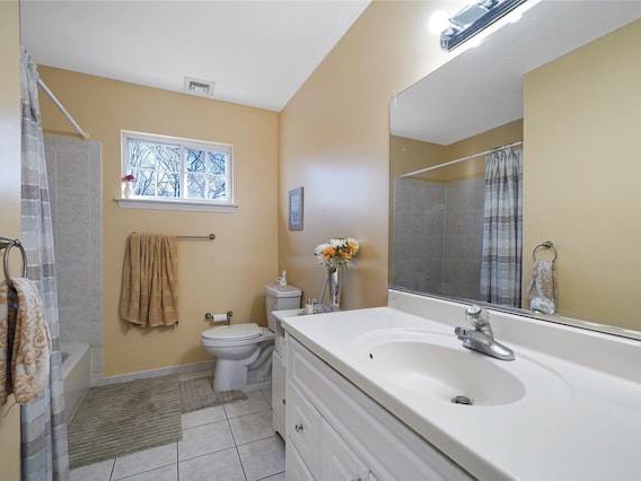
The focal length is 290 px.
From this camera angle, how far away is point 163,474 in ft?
4.86

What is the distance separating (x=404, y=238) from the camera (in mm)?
1392

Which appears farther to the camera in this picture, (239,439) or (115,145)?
(115,145)

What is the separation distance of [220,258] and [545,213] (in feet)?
8.43

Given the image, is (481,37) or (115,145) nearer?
(481,37)

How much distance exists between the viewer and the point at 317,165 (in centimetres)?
221

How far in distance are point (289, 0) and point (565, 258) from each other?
184cm

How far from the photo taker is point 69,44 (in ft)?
6.59

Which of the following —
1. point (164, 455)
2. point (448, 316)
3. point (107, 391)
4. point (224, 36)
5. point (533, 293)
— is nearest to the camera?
point (533, 293)

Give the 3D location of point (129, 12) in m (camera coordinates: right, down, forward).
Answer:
(-1.15, -1.37, 1.73)

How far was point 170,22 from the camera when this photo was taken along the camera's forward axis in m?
1.80

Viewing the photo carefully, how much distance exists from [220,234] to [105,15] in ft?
5.63

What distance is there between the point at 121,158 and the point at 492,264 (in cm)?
286

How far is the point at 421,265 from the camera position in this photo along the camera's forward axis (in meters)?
1.31

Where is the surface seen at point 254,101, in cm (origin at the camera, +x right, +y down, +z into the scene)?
(-65, -137, 281)

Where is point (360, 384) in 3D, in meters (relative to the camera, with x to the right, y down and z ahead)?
(0.10, 0.35, 0.69)

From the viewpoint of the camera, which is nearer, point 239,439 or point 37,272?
point 37,272

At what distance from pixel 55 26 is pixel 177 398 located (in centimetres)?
268

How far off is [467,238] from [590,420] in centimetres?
70

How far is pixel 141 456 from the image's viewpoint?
1606 millimetres

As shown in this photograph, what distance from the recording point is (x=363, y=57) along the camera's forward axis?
165 cm

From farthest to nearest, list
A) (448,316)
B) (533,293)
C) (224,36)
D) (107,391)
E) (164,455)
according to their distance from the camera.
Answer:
1. (107,391)
2. (224,36)
3. (164,455)
4. (448,316)
5. (533,293)

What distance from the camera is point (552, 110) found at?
2.75ft
